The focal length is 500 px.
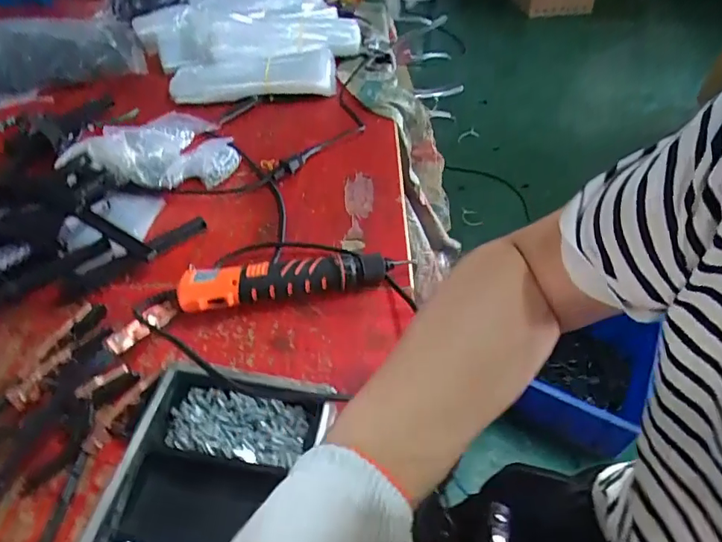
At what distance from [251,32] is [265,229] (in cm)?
41.0

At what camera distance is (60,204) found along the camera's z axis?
0.57 metres

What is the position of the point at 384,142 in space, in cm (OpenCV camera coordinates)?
(4.0, -21.8, 85.2)

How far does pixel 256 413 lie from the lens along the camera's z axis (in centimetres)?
44.9

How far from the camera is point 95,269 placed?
1.897 ft

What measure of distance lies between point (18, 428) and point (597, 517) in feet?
1.72

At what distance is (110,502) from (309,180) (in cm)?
47.6

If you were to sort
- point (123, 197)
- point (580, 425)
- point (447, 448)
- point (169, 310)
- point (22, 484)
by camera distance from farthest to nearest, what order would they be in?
point (580, 425) → point (123, 197) → point (169, 310) → point (22, 484) → point (447, 448)

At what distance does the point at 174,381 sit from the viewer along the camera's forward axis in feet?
1.50

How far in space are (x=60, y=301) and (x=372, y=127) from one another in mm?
518

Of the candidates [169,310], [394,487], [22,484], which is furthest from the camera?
[169,310]

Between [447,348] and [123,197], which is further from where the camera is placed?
[123,197]

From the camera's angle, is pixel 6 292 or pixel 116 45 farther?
pixel 116 45

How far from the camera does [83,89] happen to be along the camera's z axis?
2.769ft

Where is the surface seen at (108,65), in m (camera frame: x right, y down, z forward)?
(-0.426, -0.346, 0.849)

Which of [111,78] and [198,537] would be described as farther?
[111,78]

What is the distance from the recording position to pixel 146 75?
0.83 m

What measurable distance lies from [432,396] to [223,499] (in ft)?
0.67

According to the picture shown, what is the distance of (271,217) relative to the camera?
2.179 ft

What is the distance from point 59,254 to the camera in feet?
1.89

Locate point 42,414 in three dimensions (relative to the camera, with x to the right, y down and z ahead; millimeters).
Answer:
(-283, 128, 448)

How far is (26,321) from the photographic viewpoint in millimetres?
539

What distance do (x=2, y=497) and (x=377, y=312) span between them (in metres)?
0.38
